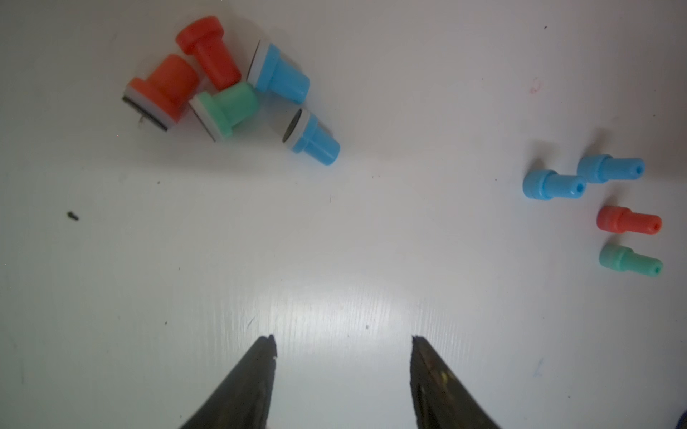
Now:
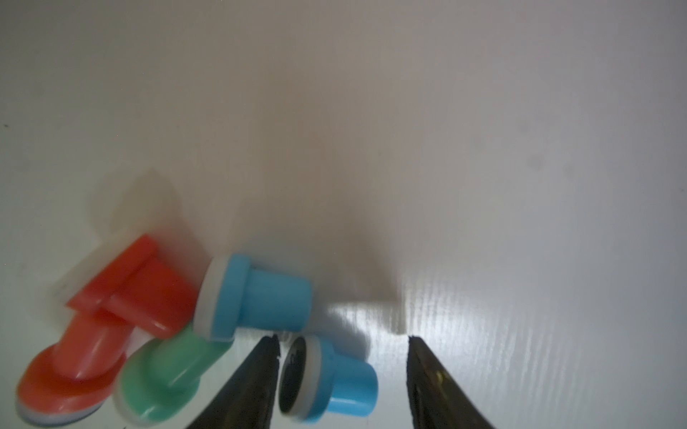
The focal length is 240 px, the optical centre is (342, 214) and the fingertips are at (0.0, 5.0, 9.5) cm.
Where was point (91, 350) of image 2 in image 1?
[179, 80]
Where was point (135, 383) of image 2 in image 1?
[210, 102]
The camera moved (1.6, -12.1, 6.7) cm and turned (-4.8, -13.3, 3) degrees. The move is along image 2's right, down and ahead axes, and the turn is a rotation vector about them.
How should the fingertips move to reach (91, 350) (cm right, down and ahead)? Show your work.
In image 1: (179, 80)
Lens distortion: small, but non-square pixels can throw off triangulation
Depth by eye: about 8.0 cm
Right of the camera: about -8.4 cm
Down from the camera: about 4.3 cm
From the fingertips = (right, down, depth) - fingertips = (-8.4, 4.3, 8.0) - (0.0, 5.0, 9.5) = (-8.4, -0.7, -1.5) cm
Would the fingertips close on that exact spot? no
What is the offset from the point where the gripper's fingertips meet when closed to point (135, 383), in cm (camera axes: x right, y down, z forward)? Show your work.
In image 1: (210, 102)
Lens distortion: small
Without the rotation = (210, 102) rotated by (4.8, 13.3, -3) degrees = (266, 94)
Disparity in y = 94 - 383 = -289 px
Pixels from centre = 94 - 214 = -120 px
Depth = (focal length * move down - pixels from centre * move ahead) / disparity = (240 * (-12.1) - (-120) * 6.7) / (-289) = (-2904 - (-804)) / (-289) = -2100 / (-289) = 7.3 cm
Right of the camera: about -6.3 cm
Down from the camera: about 4.8 cm
From the fingertips = (right, down, depth) - fingertips = (-6.3, 4.8, 7.3) - (0.0, 5.0, 9.5) = (-6.3, -0.2, -2.2) cm
Would the fingertips close on that exact spot? no
